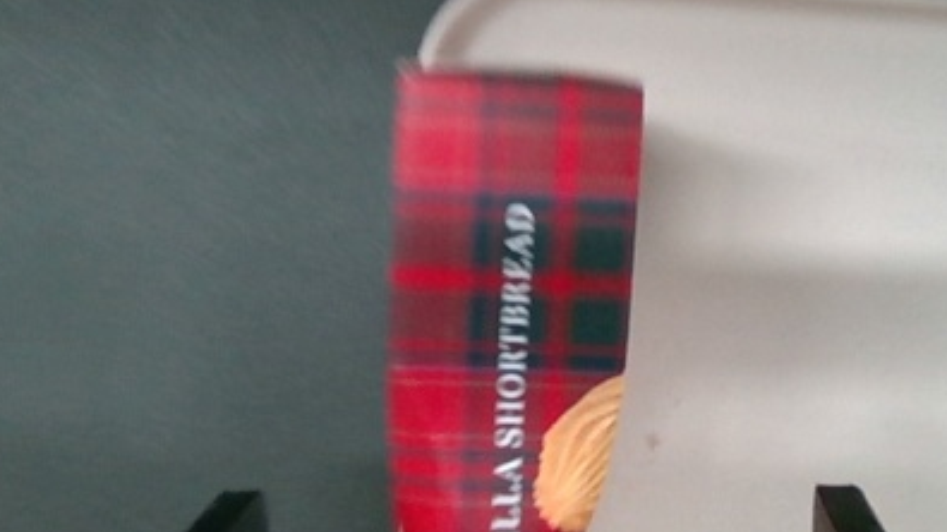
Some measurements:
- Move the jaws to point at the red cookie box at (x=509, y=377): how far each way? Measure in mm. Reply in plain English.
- That's 4 millimetres left and 23 millimetres up.
